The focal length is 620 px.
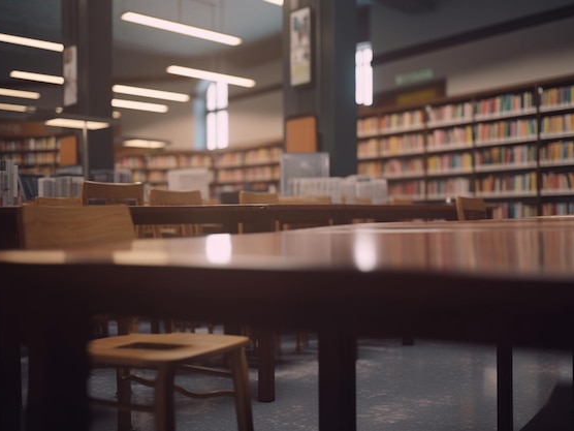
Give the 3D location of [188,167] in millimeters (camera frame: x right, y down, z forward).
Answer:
(-2103, -1013, 13190)

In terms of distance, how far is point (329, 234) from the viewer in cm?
101

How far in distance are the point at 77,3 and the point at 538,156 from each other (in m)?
5.60

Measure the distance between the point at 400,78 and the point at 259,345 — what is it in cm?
794

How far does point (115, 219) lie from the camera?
57.8 inches

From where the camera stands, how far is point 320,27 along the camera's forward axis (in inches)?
249

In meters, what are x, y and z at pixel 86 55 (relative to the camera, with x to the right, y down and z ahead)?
(-2.28, -1.82, 7.05)

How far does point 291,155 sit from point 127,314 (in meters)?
4.68

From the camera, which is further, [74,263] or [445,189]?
[445,189]

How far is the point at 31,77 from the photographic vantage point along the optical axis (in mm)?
9970

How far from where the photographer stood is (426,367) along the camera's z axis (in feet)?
9.80

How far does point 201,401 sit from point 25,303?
6.42 ft

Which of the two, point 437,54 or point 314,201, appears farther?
point 437,54

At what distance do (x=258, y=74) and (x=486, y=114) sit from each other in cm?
605

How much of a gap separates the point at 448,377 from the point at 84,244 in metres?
2.36

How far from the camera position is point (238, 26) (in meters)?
11.0

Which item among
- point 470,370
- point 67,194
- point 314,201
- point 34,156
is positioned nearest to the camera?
point 470,370

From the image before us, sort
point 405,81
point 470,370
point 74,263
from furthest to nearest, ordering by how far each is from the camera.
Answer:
point 405,81 → point 470,370 → point 74,263

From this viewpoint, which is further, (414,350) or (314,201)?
(314,201)

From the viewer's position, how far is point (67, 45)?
7223mm

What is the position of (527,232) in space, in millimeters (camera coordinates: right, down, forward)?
(387, 27, 987)

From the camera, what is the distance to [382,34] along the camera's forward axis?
987cm

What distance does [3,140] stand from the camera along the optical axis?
11.9 m
